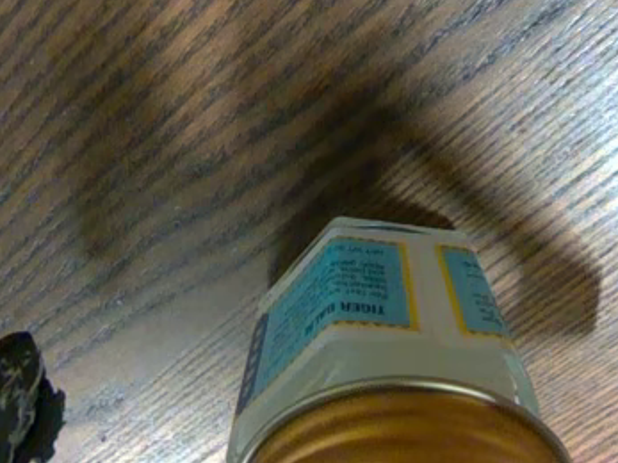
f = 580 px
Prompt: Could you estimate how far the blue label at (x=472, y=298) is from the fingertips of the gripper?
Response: 0.030 meters

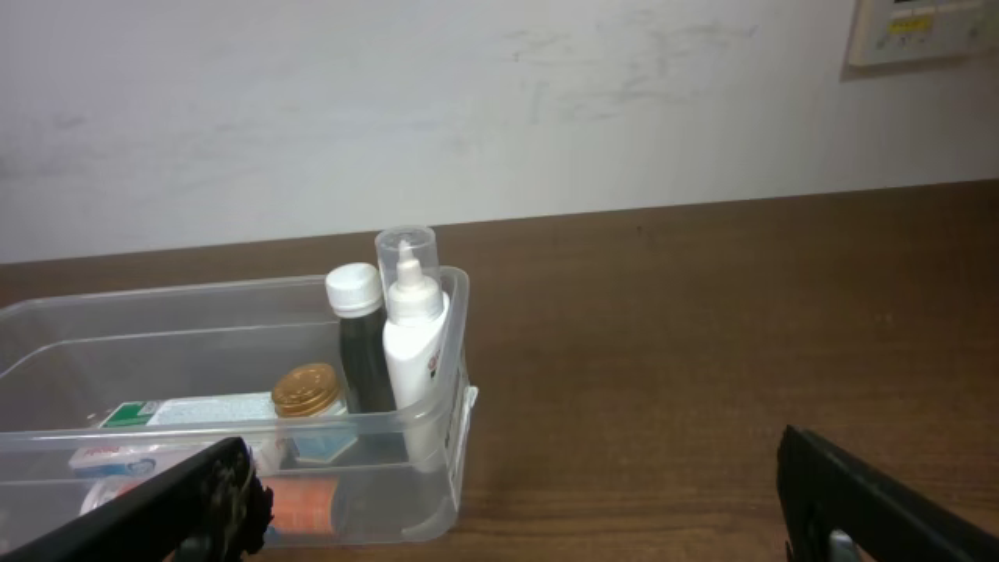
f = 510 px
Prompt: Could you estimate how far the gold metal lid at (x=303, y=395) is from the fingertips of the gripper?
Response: 0.235 meters

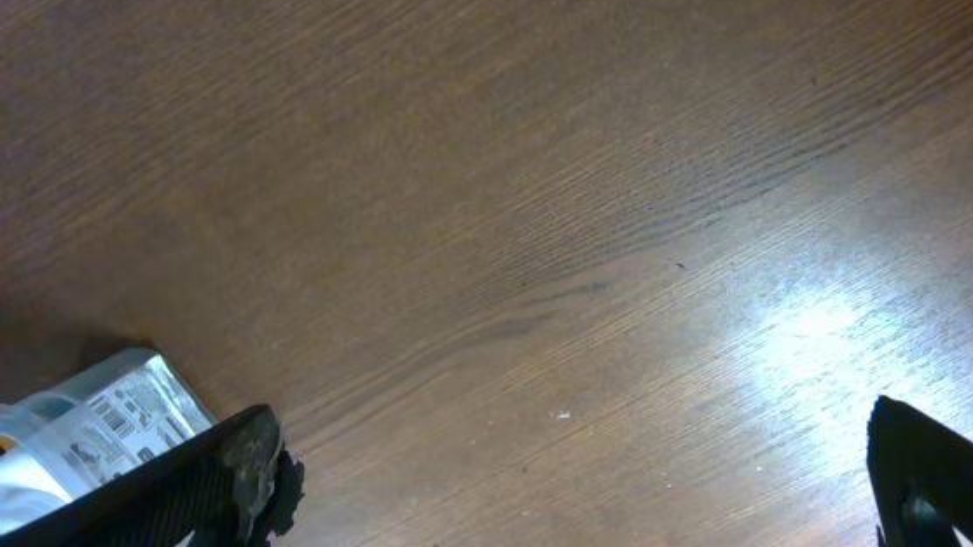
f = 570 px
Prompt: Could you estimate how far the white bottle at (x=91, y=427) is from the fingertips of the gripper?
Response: 0.266 meters

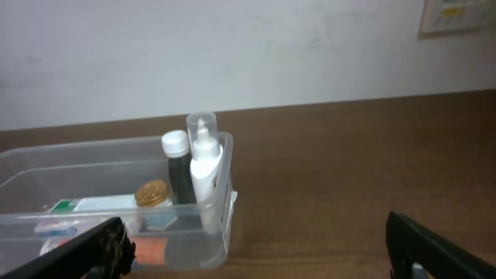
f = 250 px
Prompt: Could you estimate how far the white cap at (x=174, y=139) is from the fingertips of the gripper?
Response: 0.206 meters

